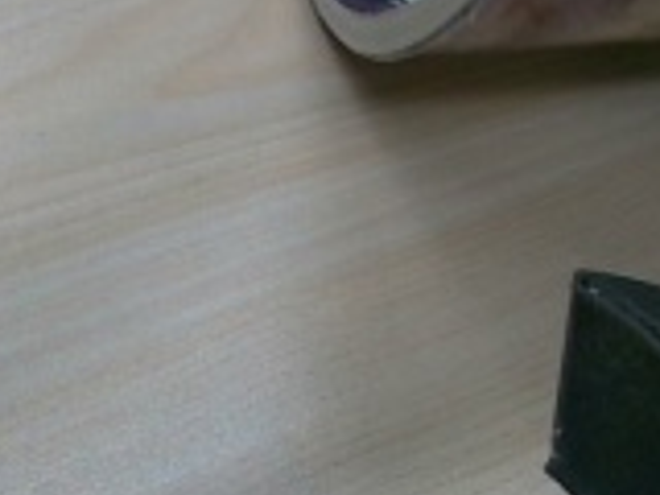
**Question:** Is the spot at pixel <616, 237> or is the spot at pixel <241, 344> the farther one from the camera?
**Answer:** spot at pixel <616, 237>

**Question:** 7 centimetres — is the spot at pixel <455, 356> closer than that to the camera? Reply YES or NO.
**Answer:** NO

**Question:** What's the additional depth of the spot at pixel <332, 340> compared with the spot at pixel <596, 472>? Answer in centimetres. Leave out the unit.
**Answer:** 6.1

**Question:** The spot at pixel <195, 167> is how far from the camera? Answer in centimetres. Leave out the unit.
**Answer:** 17.5

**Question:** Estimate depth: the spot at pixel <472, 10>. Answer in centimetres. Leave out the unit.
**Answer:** 15.8

